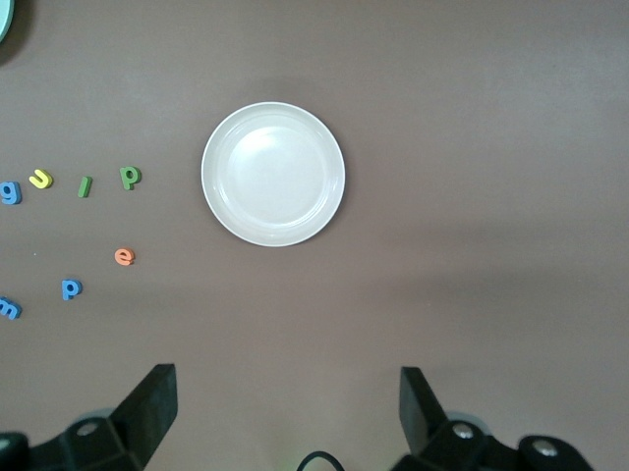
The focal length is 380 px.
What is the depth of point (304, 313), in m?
0.595
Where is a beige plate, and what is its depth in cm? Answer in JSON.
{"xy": [273, 174], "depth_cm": 54.4}
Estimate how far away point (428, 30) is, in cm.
50.4
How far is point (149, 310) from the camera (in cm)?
60.2
